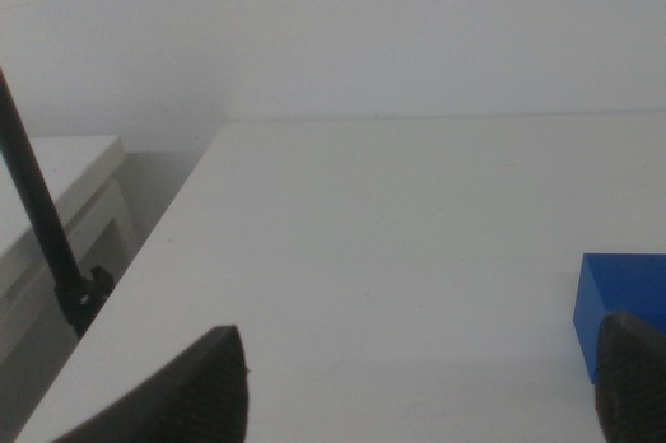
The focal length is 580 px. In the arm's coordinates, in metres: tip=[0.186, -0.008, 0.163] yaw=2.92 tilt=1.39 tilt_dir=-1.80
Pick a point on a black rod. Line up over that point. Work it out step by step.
Black rod: at (21, 167)
Going straight down, the gripper lands: below the image
Offset right in the image ~ -0.273 m
Offset up in the image ~ 0.280 m
Image right, in the arm's axes = (cos(yaw), sin(yaw)) = (cos(2.92), sin(2.92)) = (-0.976, 0.220)
Image up, in the arm's axes = (-sin(yaw), cos(yaw)) = (-0.220, -0.976)
Move = offset right * image right + offset up * image up = -0.273 * (-0.976, 0.220) + 0.280 * (-0.220, -0.976) = (0.205, -0.333) m
Goal = tip + move = (0.186, -0.008) + (0.205, -0.333) = (0.391, -0.341) m
Distance to move = sqrt(0.205**2 + (-0.333)**2) = 0.391 m
Lined up already (within 0.02 m)? 0.391 >= 0.02, so no
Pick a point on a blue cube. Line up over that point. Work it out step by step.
Blue cube: at (638, 284)
Going straight down, the gripper lands: below the image
Offset right in the image ~ 0.116 m
Offset up in the image ~ 0.149 m
Image right, in the arm's axes = (cos(yaw), sin(yaw)) = (cos(2.92), sin(2.92)) = (-0.976, 0.220)
Image up, in the arm's axes = (-sin(yaw), cos(yaw)) = (-0.220, -0.976)
Move = offset right * image right + offset up * image up = 0.116 * (-0.976, 0.220) + 0.149 * (-0.220, -0.976) = (-0.146, -0.120) m
Goal = tip + move = (0.186, -0.008) + (-0.146, -0.120) = (0.040, -0.128) m
Distance to move = sqrt((-0.146)**2 + (-0.120)**2) = 0.189 m
Lined up already (within 0.02 m)? 0.189 >= 0.02, so no
